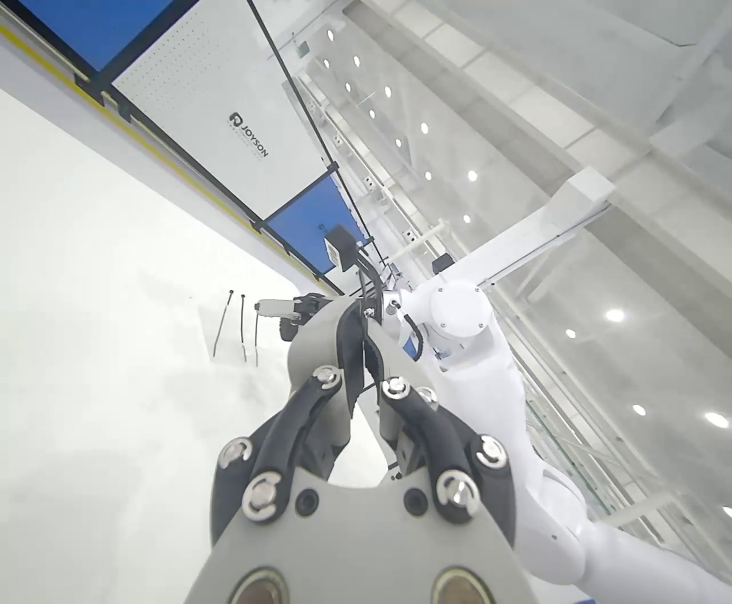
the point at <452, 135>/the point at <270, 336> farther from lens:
The point at <452, 135>
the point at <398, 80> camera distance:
4.2 m
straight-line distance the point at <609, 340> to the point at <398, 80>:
5.0 m
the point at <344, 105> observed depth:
5.2 m
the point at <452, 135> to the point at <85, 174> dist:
4.8 m
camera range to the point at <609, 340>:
3.3 m
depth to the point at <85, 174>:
0.3 m
